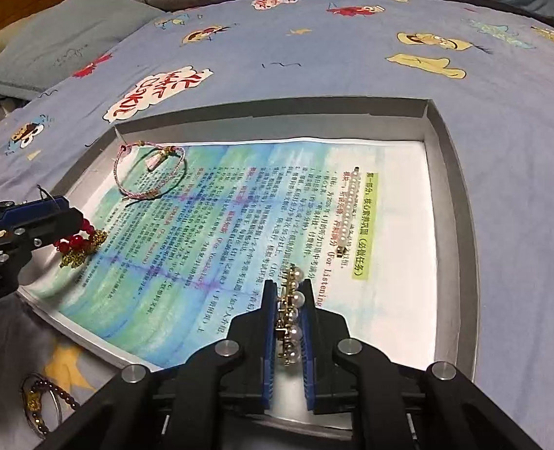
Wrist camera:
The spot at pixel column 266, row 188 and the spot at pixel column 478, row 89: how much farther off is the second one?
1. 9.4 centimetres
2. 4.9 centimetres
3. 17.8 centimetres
2.
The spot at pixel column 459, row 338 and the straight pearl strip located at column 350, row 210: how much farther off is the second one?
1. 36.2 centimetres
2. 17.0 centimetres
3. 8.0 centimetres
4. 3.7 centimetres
3.
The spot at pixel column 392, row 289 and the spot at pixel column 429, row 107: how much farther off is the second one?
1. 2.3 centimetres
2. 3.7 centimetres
2.
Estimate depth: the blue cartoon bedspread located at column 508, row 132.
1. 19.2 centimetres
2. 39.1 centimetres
1.
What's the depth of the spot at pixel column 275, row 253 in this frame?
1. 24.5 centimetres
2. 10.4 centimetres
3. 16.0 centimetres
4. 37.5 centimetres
3.
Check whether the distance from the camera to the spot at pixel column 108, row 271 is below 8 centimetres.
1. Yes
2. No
2.
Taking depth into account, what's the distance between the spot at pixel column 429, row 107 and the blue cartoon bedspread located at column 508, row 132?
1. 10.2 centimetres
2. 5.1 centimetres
1.
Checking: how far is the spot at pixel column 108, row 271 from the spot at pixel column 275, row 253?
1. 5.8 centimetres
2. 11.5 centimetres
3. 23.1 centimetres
2.
